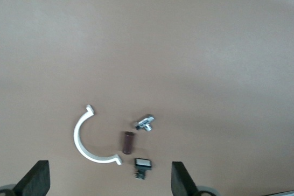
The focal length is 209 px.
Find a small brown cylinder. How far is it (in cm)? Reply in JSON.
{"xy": [127, 142], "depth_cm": 60.5}
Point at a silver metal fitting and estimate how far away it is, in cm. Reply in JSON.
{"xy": [144, 123], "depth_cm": 60.0}
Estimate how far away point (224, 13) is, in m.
0.56
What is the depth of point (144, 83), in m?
0.59
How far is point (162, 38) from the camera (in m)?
0.57
